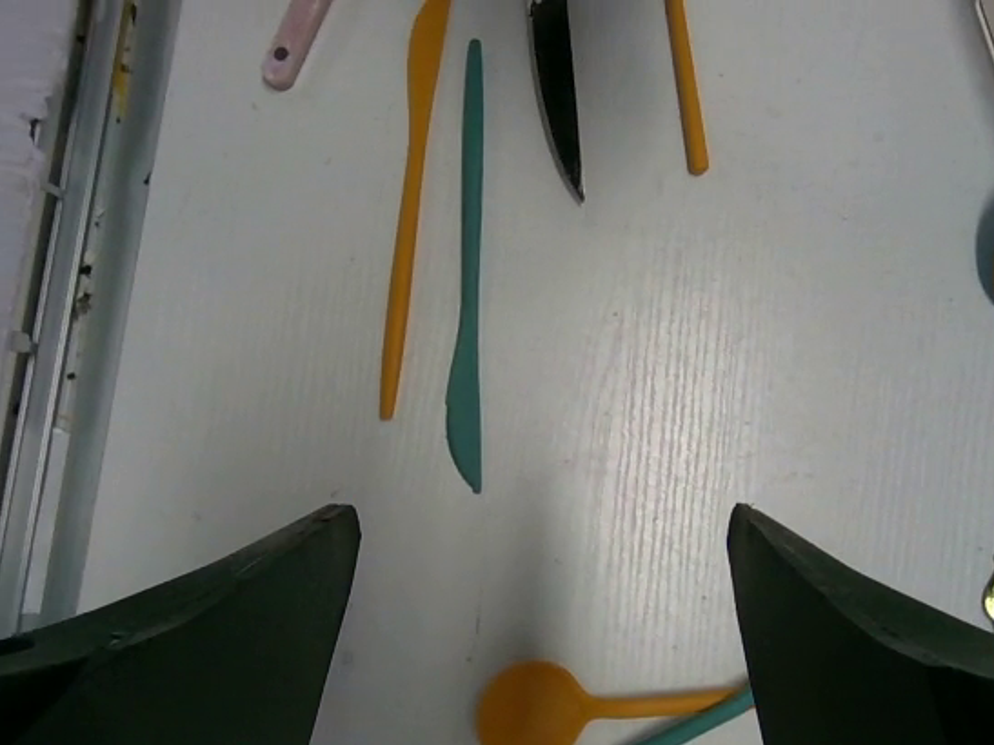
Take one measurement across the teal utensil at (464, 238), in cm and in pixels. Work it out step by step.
Physical span ≈ 17.4 cm
Endpoints: (463, 476), (465, 68)
Span in the image = sqrt((465 - 463)^2 + (476 - 68)^2) = 408 px
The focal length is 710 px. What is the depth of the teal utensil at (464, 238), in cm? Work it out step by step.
Depth = focal length * physical span / span in the image = 710 * 17.4 / 408 = 30.3 cm
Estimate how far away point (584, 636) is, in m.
0.289
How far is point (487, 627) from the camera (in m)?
0.286
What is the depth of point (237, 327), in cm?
28.7
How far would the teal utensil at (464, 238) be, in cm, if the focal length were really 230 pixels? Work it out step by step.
Depth = focal length * physical span / span in the image = 230 * 17.4 / 408 = 9.8 cm
